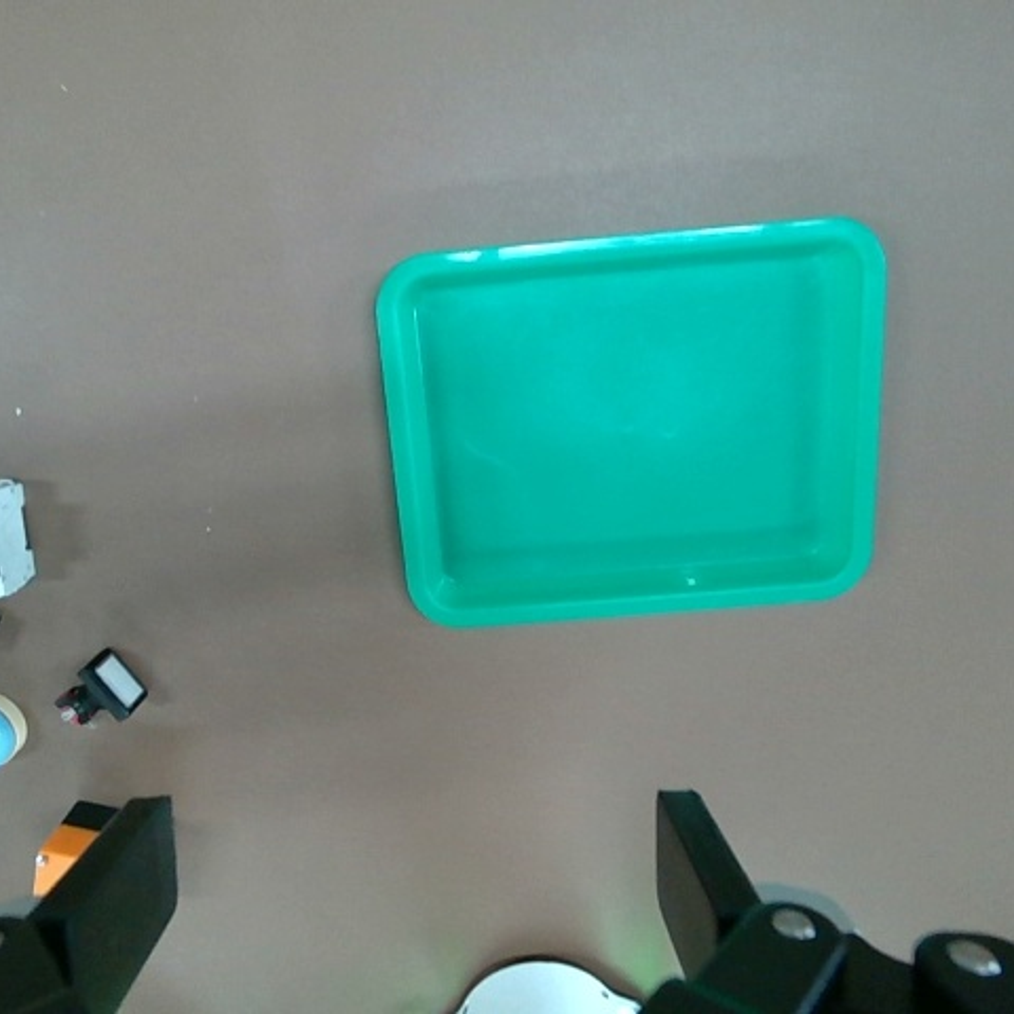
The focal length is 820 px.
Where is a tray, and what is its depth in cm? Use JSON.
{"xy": [636, 417], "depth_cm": 57.8}
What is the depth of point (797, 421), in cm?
57.5
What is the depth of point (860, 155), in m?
0.525
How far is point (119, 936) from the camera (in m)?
0.125
